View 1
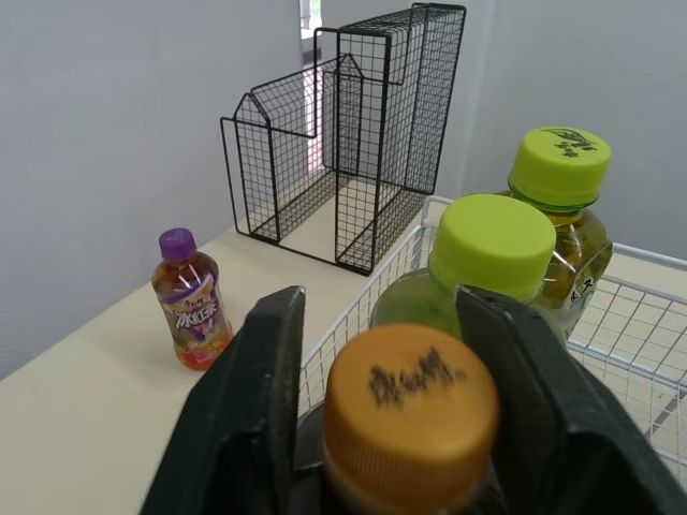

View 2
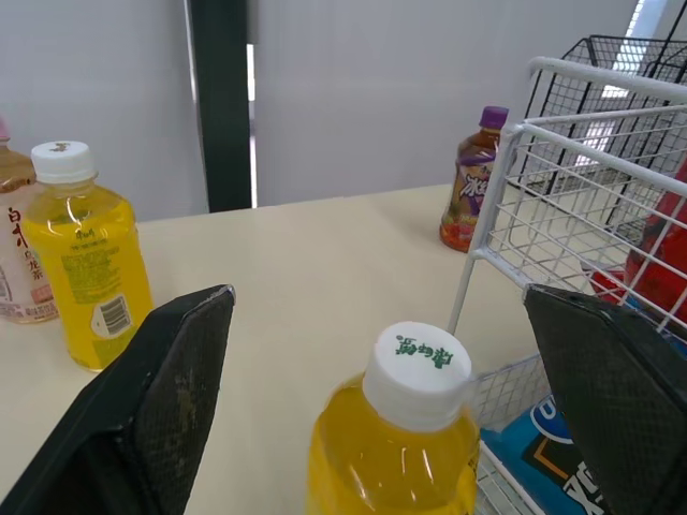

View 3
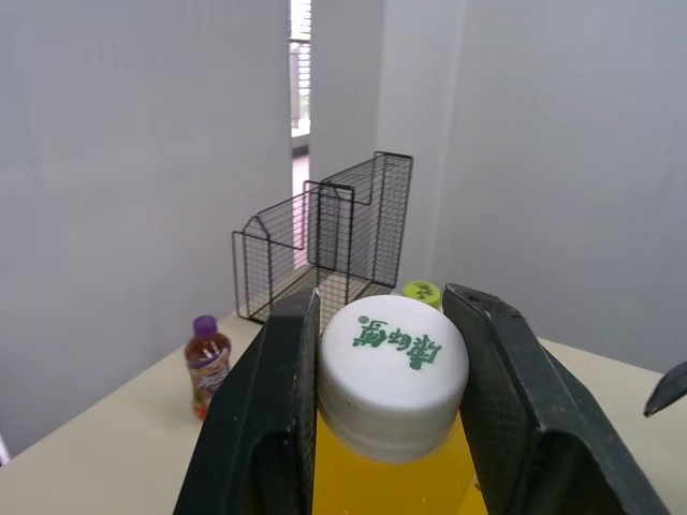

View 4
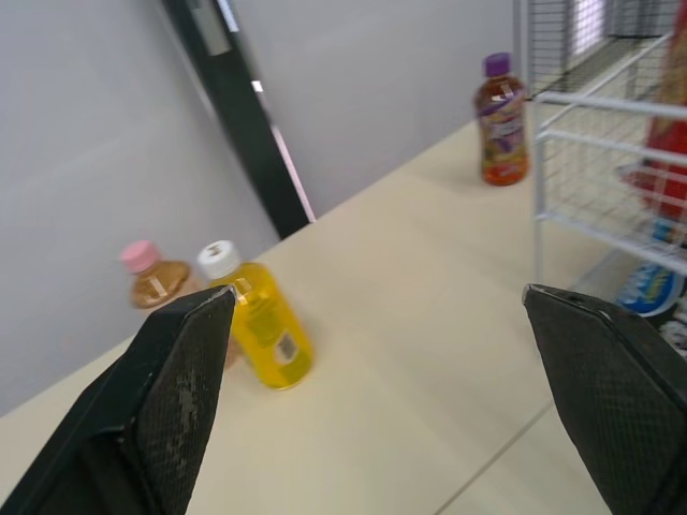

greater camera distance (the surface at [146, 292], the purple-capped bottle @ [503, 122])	the purple-capped bottle @ [503, 122]
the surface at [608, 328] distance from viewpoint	7.2 centimeters
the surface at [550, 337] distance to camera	9.0 centimeters
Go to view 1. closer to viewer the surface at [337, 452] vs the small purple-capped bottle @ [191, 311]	the surface at [337, 452]
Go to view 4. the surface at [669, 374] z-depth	6.1 centimeters
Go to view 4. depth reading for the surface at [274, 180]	72.2 centimeters
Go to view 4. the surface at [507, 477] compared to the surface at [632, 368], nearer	the surface at [632, 368]
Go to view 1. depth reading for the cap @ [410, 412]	6.3 centimeters
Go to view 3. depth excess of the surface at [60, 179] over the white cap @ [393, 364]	55.0 centimeters
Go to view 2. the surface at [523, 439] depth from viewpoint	21.7 centimeters
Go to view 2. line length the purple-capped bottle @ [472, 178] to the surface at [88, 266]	35.2 centimeters
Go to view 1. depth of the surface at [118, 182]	63.4 centimeters
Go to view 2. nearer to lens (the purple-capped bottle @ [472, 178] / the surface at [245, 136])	the purple-capped bottle @ [472, 178]
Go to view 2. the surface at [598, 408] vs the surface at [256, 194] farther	the surface at [256, 194]
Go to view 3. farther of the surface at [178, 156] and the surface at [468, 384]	the surface at [178, 156]
